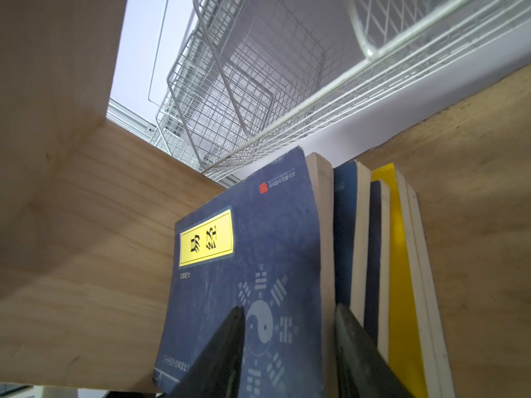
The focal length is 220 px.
- Suppose the picture is spun 180°: on which side of the yellow book located at [399, 275] does the navy book located at [249, 241] land, right or left?
A) right
B) left
- A)
- To close the horizontal gap between the yellow book located at [399, 275] and the gripper by moving only the gripper, should it be shifted left or right?
A) left
B) right
- B)
